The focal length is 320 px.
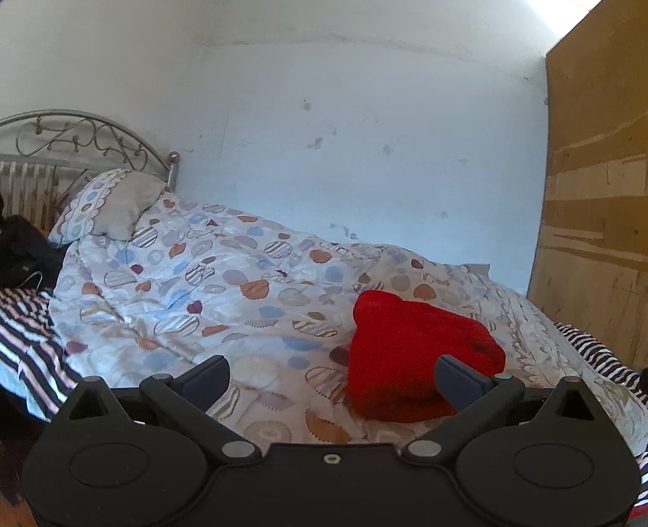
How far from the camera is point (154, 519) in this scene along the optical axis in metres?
0.034

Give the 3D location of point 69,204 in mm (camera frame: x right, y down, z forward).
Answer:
(-841, -208, 786)

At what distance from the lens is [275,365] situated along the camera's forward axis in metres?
0.418

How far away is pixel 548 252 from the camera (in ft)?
4.710

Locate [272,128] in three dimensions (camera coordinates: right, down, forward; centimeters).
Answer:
(-31.2, -81.7, 178.5)

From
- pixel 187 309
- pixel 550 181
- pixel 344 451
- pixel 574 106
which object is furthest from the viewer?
pixel 550 181

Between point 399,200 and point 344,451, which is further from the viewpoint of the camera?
point 399,200

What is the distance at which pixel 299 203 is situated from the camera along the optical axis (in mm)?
1808

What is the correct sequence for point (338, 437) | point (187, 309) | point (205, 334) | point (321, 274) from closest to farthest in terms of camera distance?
1. point (338, 437)
2. point (205, 334)
3. point (187, 309)
4. point (321, 274)

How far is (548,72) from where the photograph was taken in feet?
4.579

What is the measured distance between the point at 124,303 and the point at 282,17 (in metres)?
2.091

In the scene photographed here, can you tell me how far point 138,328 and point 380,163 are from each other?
1.532m

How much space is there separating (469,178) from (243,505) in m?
1.871

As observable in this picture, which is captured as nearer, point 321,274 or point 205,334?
point 205,334

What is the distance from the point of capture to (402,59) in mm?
1611

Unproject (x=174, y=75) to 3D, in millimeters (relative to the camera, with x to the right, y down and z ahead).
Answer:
(-972, -1235, 1636)

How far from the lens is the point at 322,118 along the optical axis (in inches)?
68.20

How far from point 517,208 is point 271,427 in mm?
1819

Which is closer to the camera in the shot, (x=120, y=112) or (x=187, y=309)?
(x=187, y=309)

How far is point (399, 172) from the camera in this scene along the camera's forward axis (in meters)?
1.695

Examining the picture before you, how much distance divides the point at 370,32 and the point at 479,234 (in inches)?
56.54

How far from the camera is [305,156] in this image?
1.774m

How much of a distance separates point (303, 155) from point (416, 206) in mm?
706
